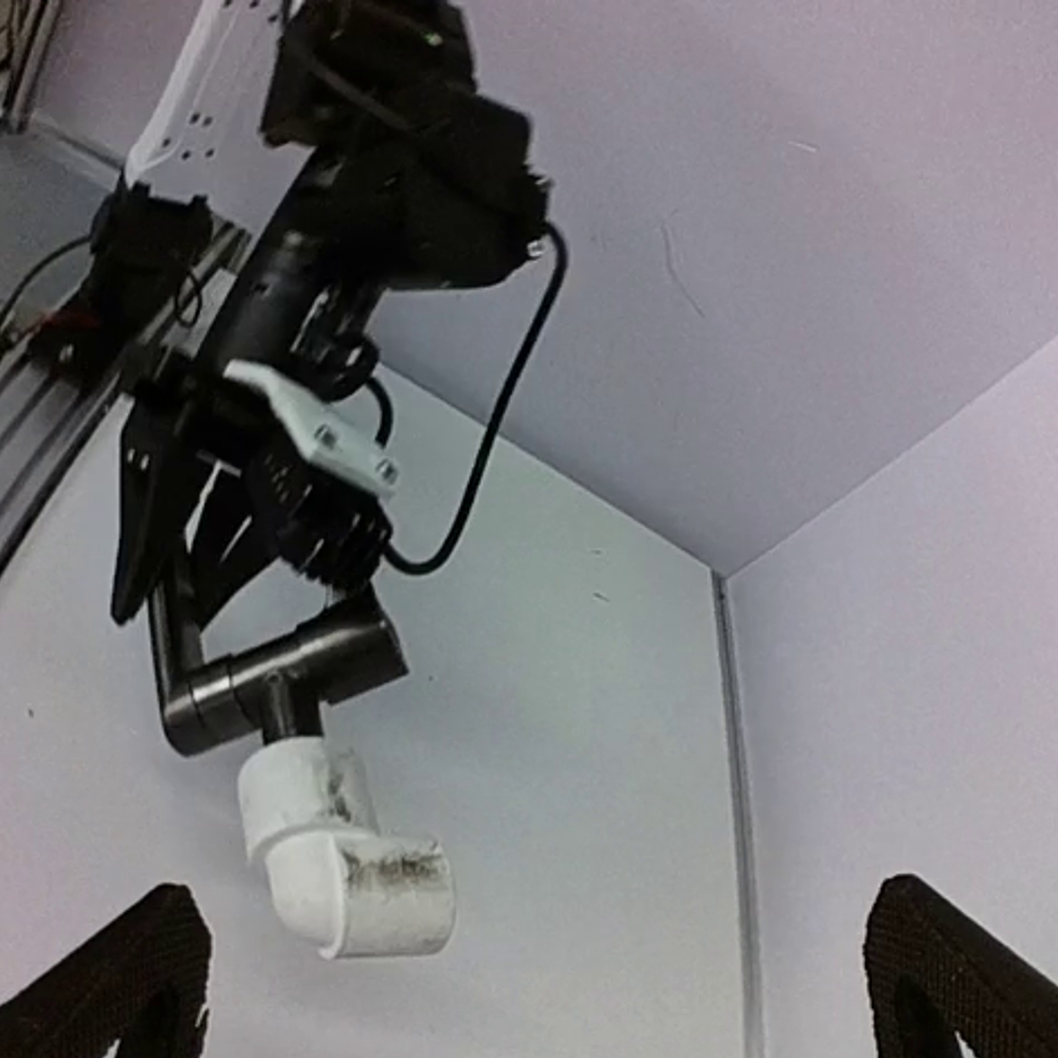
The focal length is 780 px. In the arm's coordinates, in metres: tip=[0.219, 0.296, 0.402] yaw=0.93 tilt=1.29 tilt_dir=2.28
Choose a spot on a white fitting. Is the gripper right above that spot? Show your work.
White fitting: at (367, 892)
Where the gripper would land: (104, 1026)
Error right in the picture ≈ 0.014 m
Error up in the picture ≈ 0.029 m
Picture right, in the arm's axes = (cos(yaw), sin(yaw)) = (cos(0.93), sin(0.93)) = (0.598, 0.802)
Picture up, in the arm's axes = (-sin(yaw), cos(yaw)) = (-0.802, 0.598)
Move = error right × picture right + error up × picture up = 0.014 × (0.598, 0.802) + 0.029 × (-0.802, 0.598) = (-0.015, 0.029) m
Goal = tip + move = (0.219, 0.296) + (-0.015, 0.029) = (0.204, 0.325) m
Length of the move = √((-0.015)² + 0.029²) = 0.033 m
Lined up (within 0.02 m)? 0.033 ≥ 0.02, so no
